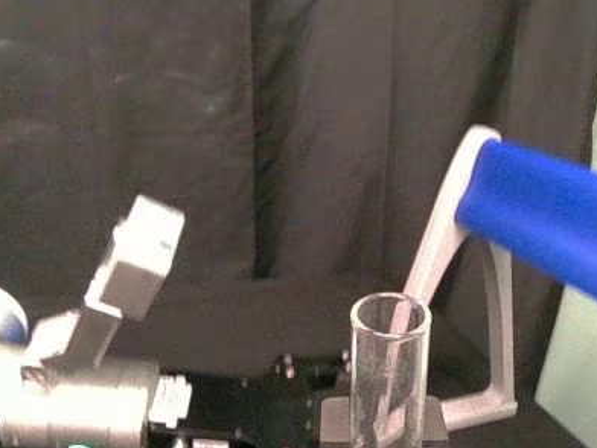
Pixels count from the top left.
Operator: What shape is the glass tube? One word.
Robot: Cylindrical
Operator: Measure how far the test tube at (x=387, y=386) and the spot at (x=271, y=249) are from each other. Answer in meters.
Robot: 0.723 m.
Operator: Tell me the distance from the camera to the spot at (x=209, y=116). Answer in meters.
Robot: 0.742 m.
Operator: Let me know the depth of the test tube at (x=387, y=386). Answer in meters.
Robot: 0.127 m.
Operator: Which of the spot at (x=271, y=249) or the spot at (x=86, y=40) is the shorter distance from the camera?
Robot: The spot at (x=86, y=40).
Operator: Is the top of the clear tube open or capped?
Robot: The top of the clear tube is open.
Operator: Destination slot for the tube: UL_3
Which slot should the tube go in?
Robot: The tube should go in slot UL_3.
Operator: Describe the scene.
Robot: A clear, open glass tube stands upright in a dark holder near the bottom centre. A blue part attached to a grey, curved frame reaches in from the right, and silvery, jointed-looking hardware is at the lower left. Dark fabric hangs across the background.
